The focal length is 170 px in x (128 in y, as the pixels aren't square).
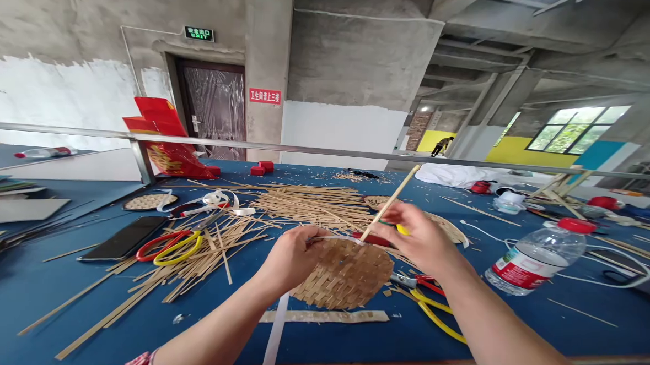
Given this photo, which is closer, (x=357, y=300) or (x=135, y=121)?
(x=357, y=300)

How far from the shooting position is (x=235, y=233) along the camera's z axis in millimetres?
440

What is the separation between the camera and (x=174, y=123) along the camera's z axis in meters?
0.622

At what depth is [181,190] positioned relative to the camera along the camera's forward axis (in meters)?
0.633

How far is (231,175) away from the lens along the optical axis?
0.887 meters

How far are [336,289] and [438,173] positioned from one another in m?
1.344

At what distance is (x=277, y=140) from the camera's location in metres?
2.559

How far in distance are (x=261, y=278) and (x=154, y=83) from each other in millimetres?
3394

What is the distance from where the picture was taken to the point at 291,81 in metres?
2.539

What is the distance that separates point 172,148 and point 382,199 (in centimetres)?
92.9

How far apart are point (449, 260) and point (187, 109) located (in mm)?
3637

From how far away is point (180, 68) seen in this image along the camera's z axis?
6.885ft

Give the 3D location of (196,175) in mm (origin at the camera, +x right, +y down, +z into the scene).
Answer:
(-605, -47, 747)

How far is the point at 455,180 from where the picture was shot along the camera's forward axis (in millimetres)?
1299

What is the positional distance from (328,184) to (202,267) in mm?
712

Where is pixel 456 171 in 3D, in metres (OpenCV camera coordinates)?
(0.879, -0.106, 1.294)

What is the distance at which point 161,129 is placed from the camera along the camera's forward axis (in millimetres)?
586

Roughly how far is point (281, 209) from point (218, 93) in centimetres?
298.5

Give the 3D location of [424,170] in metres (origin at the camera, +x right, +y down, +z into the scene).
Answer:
(0.716, -0.123, 1.373)
